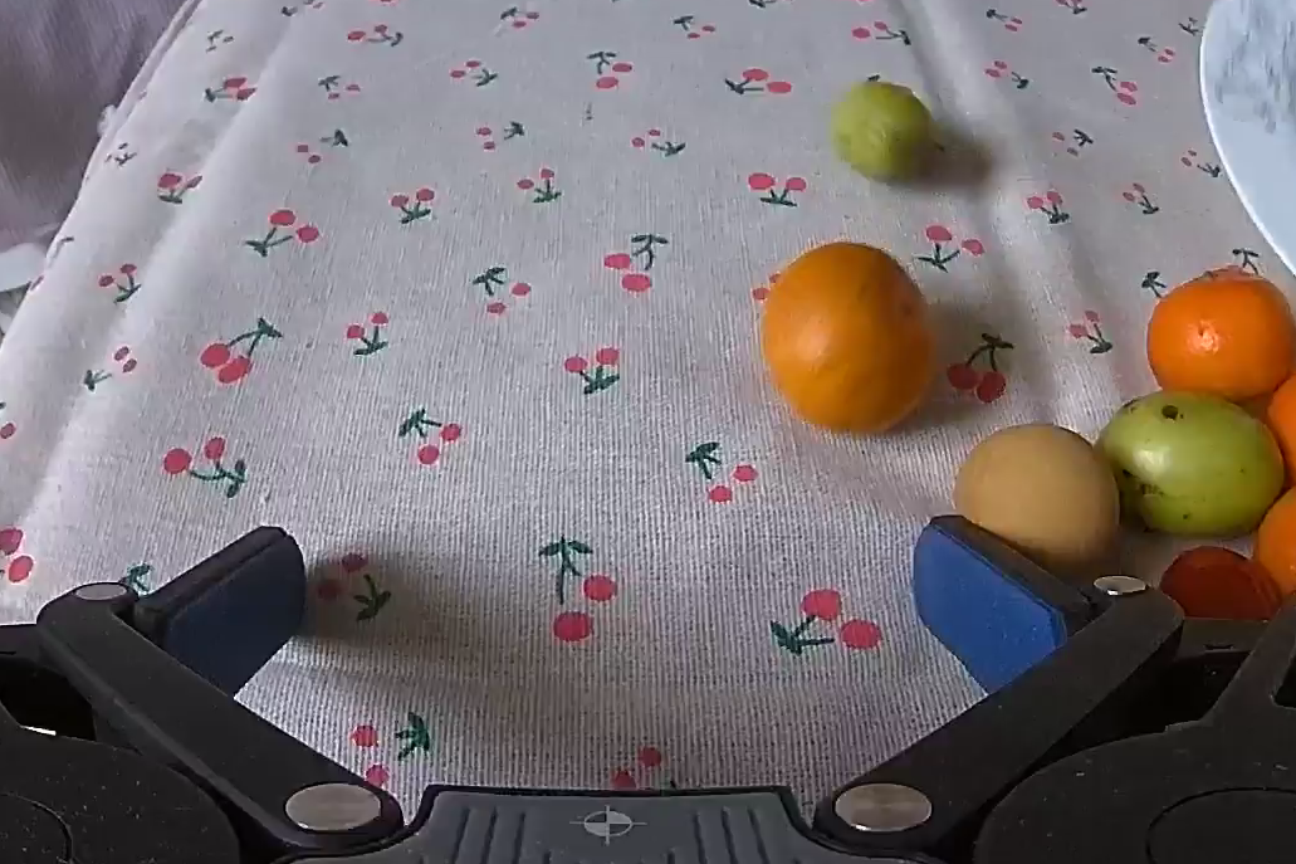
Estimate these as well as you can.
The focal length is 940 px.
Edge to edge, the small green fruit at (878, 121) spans 24 mm.
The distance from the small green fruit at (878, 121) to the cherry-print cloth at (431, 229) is 107 mm.
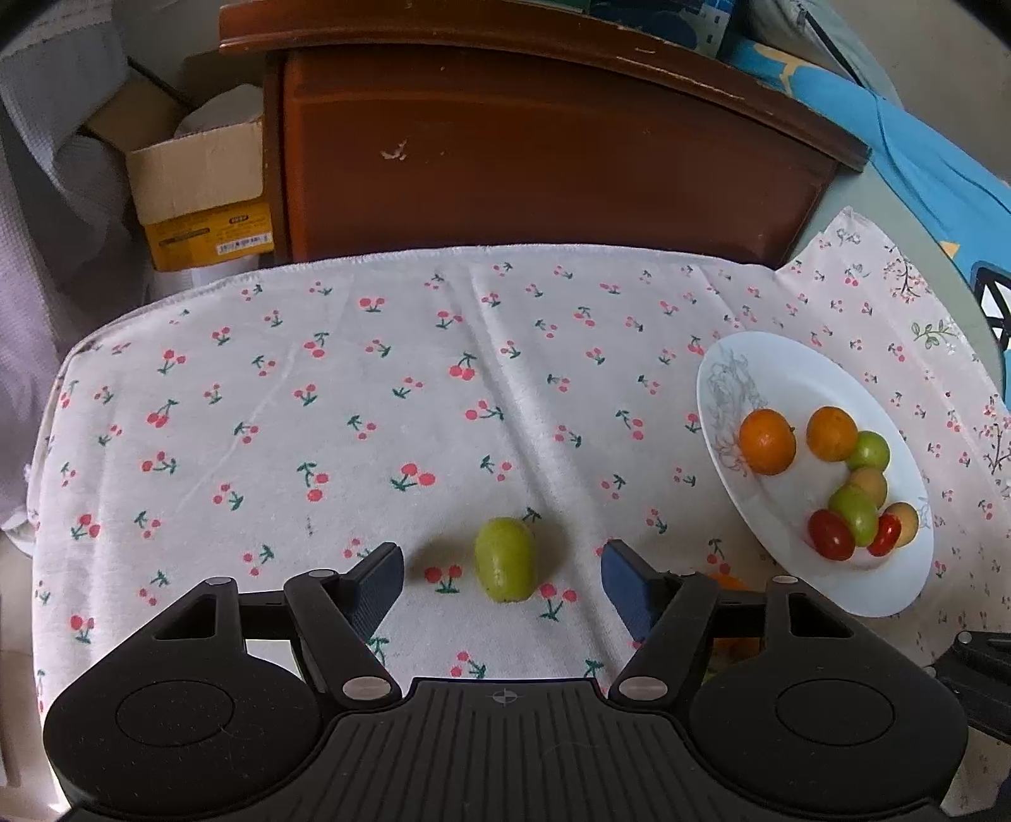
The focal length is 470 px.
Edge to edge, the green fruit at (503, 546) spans 22 mm.
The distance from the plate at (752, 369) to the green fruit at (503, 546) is 213 mm.
